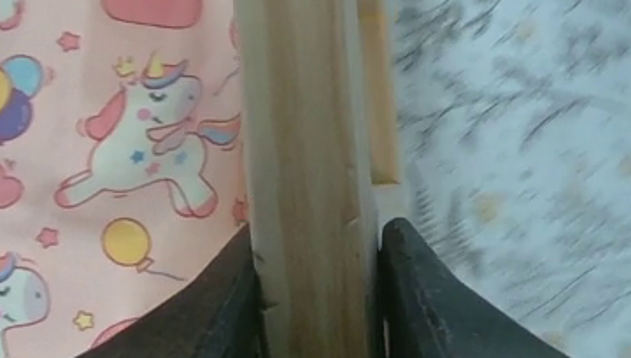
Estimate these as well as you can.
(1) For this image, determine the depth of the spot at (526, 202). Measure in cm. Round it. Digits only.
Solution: 40
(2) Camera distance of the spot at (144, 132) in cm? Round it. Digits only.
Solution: 23
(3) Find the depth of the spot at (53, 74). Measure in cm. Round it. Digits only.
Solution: 23
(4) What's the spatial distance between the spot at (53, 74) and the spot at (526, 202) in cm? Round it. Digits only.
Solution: 26
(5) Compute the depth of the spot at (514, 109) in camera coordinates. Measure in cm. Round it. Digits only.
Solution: 40
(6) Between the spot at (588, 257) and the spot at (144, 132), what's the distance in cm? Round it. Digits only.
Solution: 26
